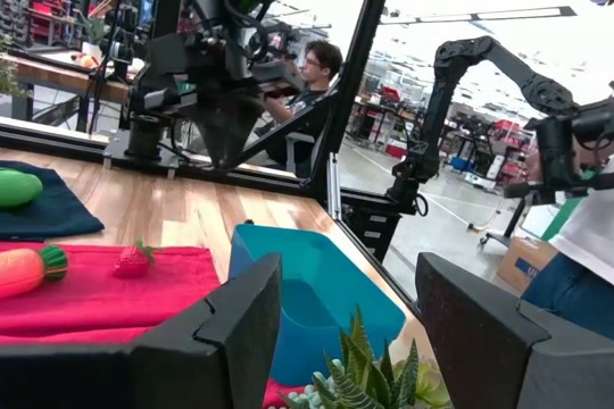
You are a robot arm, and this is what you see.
> Is the strawberry located at column 134, row 263 at a distance of less than 20 cm from the tips of the gripper fingers? (Y/N)
N.
> What lateral correction lines the TCP up with the carrot located at column 3, row 274? Tell me briefly.
For the carrot located at column 3, row 274: 27.5 cm left.
> can u tell if the red cloth located at column 94, row 307 is left or right of gripper
Tell me briefly.
That's left.
> Gripper vs the red cloth located at column 94, row 307 in the camera picture: move up or move down to point straight at it? Tell me briefly.
Go down.
> In the wrist cam, what up/down offset separates the end effector's pointing axis from the carrot located at column 3, row 274? Tell me briefly.
9.9 cm down.
